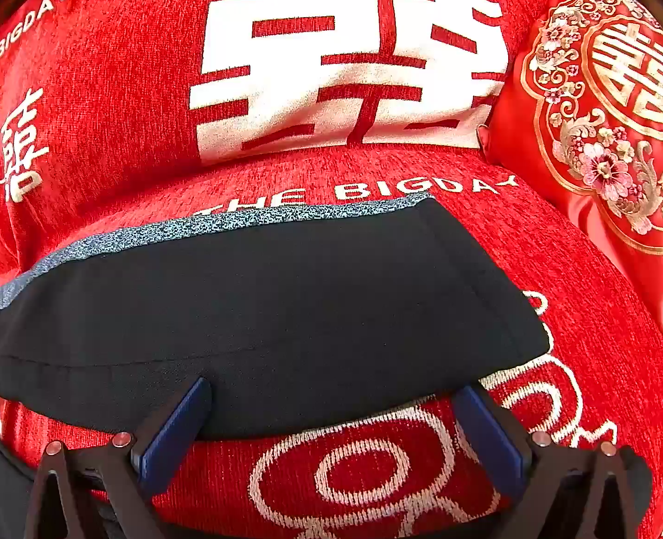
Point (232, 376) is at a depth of 0.11 metres.
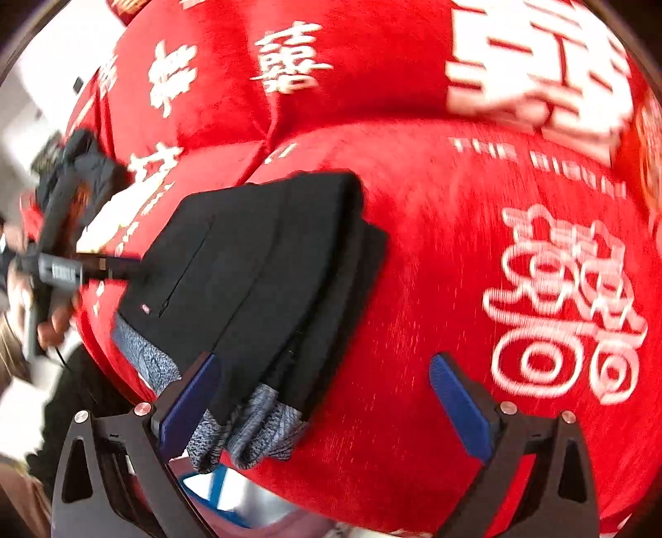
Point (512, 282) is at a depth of 0.15 metres.
